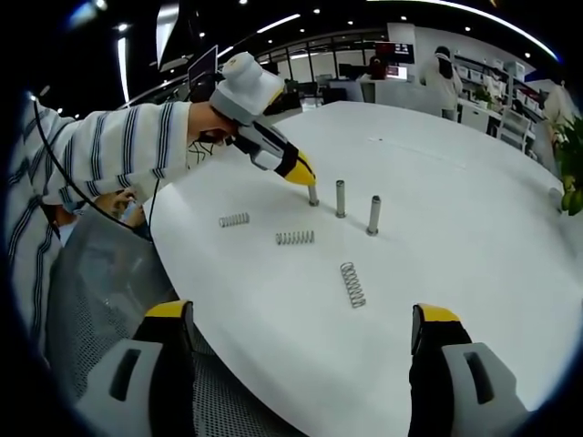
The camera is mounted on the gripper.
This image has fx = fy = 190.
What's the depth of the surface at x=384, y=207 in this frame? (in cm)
~28.7 cm

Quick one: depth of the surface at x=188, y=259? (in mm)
~273 mm

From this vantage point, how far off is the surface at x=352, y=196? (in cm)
~31.9 cm

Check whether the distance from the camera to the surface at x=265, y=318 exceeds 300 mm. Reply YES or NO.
NO

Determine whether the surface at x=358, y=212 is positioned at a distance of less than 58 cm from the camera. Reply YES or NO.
YES

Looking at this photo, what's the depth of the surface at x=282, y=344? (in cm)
~16.7 cm

